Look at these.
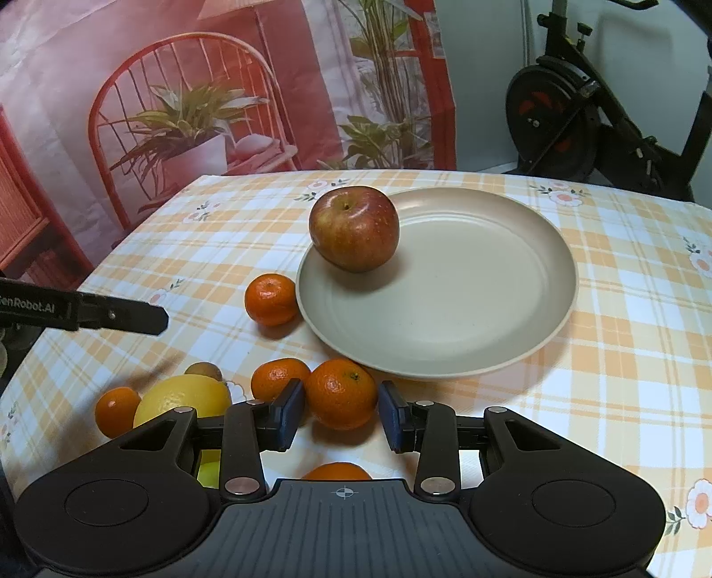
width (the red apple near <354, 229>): 0.06 meters.
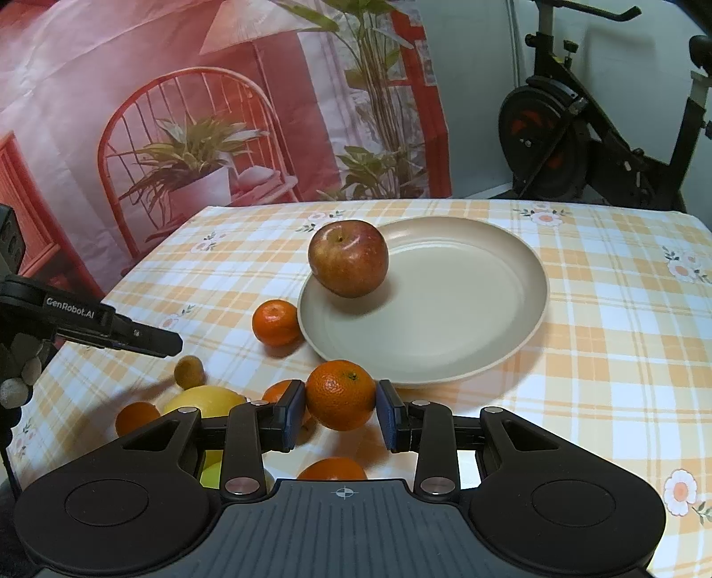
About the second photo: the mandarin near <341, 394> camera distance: 0.13 meters.
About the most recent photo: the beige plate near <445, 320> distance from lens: 0.24 meters.
